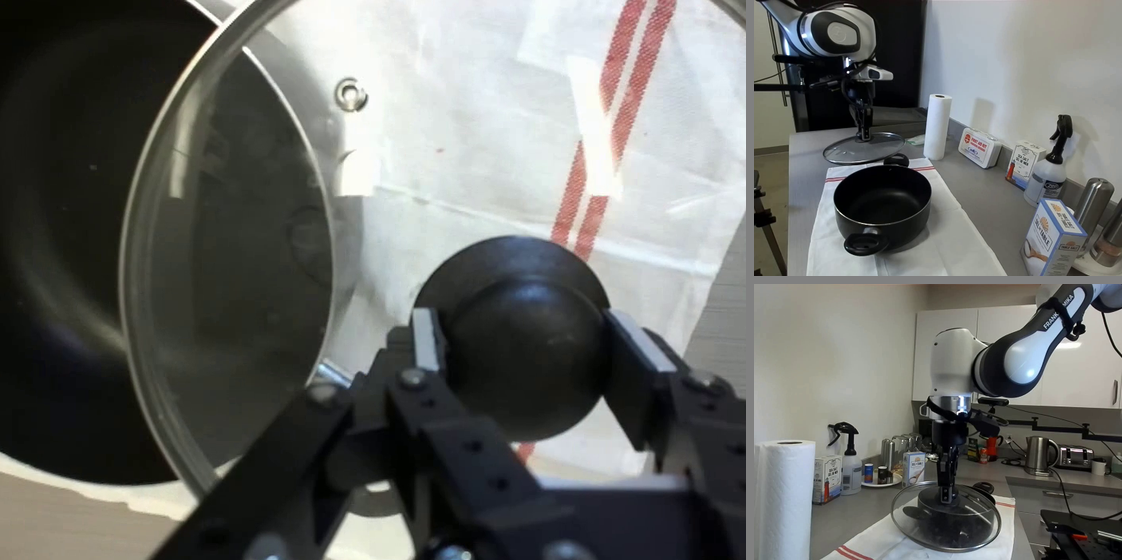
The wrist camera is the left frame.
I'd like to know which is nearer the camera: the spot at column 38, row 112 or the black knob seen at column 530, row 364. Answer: The black knob seen at column 530, row 364.
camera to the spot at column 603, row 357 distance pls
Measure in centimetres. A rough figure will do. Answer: 15 cm.
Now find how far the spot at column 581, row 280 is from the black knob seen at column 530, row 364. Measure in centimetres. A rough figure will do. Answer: 3 cm.
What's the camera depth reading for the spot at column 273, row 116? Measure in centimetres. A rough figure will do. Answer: 20 cm.
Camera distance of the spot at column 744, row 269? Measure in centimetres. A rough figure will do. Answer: 32 cm.
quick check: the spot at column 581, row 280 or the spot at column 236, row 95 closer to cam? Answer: The spot at column 581, row 280.
